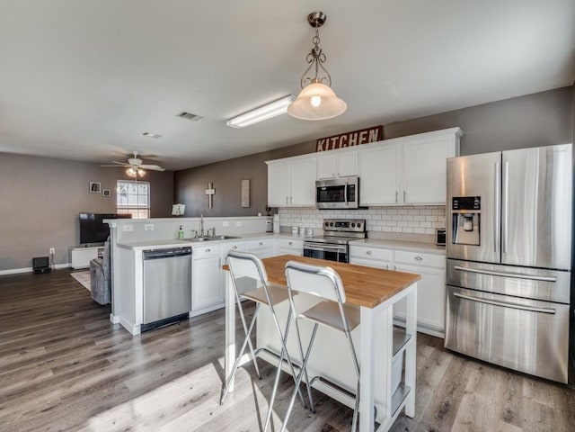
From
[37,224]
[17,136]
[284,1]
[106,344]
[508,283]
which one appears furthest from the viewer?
[37,224]

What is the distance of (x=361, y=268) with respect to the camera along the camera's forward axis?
6.96 ft

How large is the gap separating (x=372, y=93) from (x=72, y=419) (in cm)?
361

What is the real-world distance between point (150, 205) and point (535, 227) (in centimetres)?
836

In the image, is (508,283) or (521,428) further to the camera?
(508,283)

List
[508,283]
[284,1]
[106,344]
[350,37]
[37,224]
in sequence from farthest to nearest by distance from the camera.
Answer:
[37,224], [106,344], [508,283], [350,37], [284,1]

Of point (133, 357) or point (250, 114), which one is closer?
point (133, 357)

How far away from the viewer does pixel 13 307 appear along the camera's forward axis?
3869mm

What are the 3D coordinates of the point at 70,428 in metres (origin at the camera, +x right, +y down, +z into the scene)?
(-1.34, 1.31, 1.72)

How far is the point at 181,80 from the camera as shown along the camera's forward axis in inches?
105

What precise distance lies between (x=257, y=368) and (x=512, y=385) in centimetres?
200

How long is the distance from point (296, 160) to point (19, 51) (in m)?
3.35

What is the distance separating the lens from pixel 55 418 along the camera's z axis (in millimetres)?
1812

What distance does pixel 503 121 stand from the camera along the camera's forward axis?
3.03m

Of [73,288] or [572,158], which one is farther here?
[73,288]

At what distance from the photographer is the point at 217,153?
5973 mm

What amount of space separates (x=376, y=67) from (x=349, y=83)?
1.07 feet

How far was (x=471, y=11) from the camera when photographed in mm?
1732

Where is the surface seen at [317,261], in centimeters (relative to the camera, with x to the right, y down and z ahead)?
(27, 40, 246)

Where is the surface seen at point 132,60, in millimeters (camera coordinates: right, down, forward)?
(-1277, -1277, 2303)

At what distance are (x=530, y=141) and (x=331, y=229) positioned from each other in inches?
101

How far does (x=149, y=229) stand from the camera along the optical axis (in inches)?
144

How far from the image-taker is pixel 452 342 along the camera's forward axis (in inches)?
104
